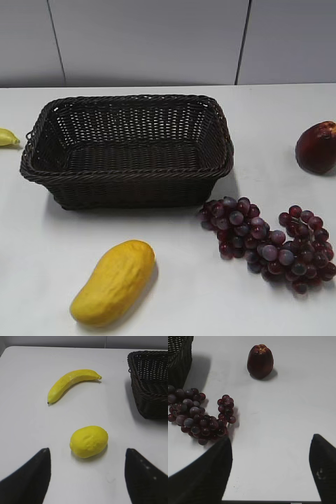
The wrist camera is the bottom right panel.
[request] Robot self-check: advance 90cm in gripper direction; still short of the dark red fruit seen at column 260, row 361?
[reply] no
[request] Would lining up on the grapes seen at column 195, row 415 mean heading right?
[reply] no
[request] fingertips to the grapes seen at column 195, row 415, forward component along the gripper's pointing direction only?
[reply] approx. 23.6cm
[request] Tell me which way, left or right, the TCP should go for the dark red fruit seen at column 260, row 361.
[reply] left
